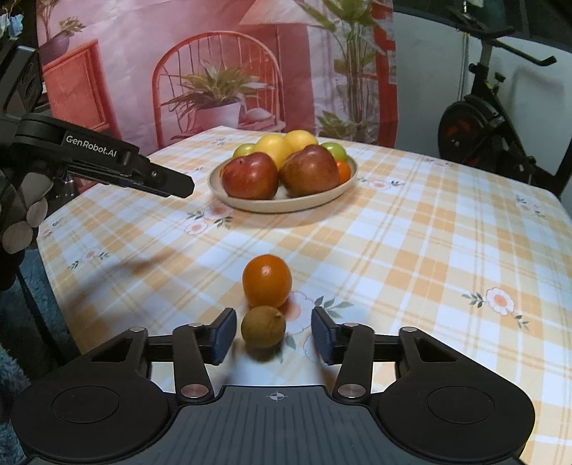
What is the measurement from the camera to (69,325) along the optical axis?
0.636ft

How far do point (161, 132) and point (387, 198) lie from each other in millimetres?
711

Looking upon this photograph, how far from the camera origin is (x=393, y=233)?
0.803 feet

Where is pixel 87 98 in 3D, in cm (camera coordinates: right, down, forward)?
(-55.4, -45.2, 54.9)

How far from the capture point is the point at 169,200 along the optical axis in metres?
0.364

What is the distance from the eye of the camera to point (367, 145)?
466 millimetres

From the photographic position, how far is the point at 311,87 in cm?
77.9

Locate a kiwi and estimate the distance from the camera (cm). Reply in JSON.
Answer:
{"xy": [263, 327], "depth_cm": 13.6}

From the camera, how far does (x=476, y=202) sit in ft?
0.898

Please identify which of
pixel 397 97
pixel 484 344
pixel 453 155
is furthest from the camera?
pixel 453 155

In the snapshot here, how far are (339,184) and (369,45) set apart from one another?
83.7cm

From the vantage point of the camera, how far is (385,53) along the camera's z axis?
2.449 feet

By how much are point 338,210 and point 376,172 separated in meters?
0.129

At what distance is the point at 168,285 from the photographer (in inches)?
8.87

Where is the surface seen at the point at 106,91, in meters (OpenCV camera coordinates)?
(-0.494, -0.469, 0.568)

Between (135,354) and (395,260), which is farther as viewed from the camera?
(395,260)

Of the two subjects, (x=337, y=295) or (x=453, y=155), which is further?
(x=453, y=155)

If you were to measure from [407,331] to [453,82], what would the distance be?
172.0 centimetres
